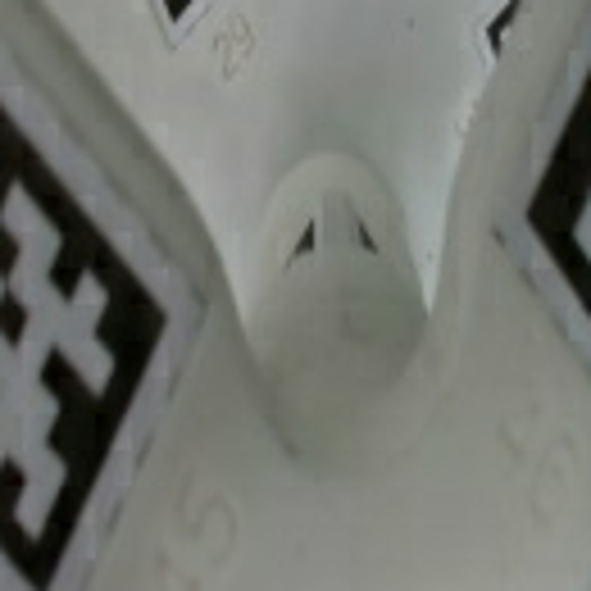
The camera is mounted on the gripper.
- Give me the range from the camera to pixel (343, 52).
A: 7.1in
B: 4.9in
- A
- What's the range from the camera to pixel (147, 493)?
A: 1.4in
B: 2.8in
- B
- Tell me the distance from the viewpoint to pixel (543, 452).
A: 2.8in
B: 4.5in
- A
